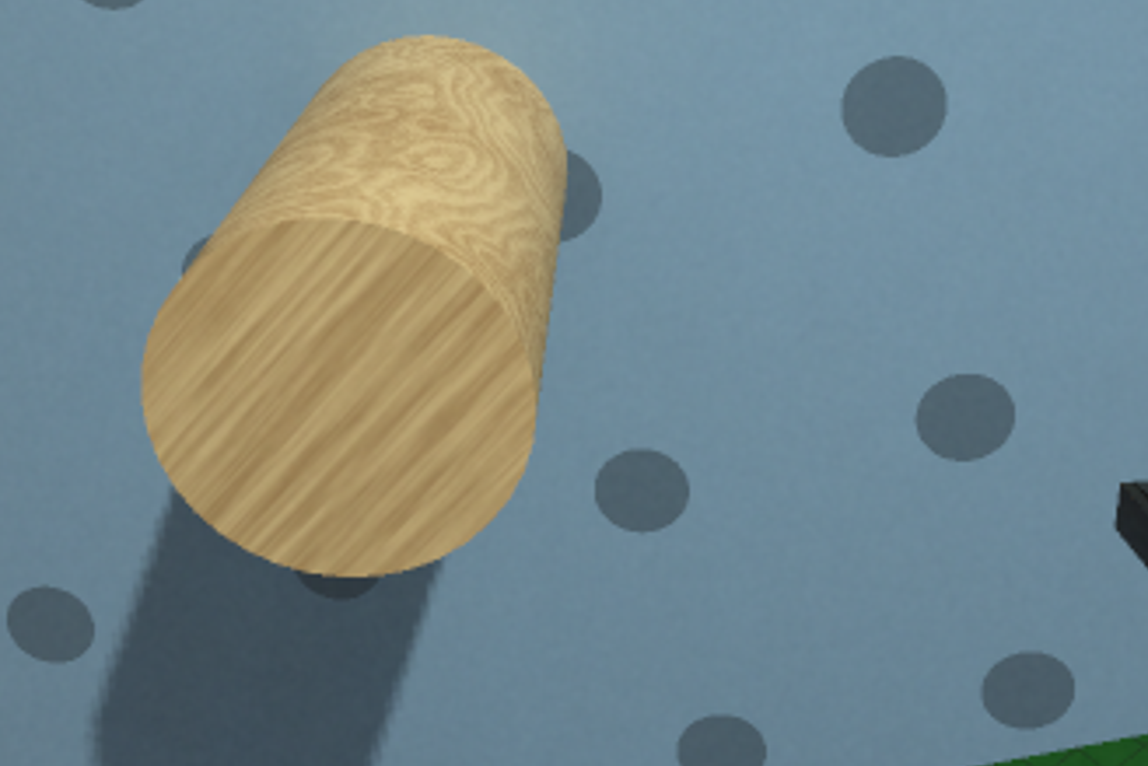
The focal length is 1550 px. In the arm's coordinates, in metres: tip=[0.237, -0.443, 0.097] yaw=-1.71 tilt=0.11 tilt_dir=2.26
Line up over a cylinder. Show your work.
Cylinder: pixel (369, 320)
Spot straight below the gripper: (519, 363)
Offset right in the image ≈ -0.015 m
Offset up in the image ≈ 0.004 m
Image right, in the arm's axes = (cos(yaw), sin(yaw)) = (cos(-1.71), sin(-1.71)) = (-0.139, -0.990)
Image up, in the arm's axes = (-sin(yaw), cos(yaw)) = (0.990, -0.139)
Move = offset right · image right + offset up · image up = -0.015 · (-0.139, -0.990) + 0.004 · (0.990, -0.139) = (0.006, 0.014) m
New position = tip + move = (0.237, -0.443) + (0.006, 0.014) = (0.243, -0.429) m
Length of the move = √(0.006² + 0.014²) = 0.015 m
Lined up before moving (within 0.02 m)? 0.015 < 0.02, so yes
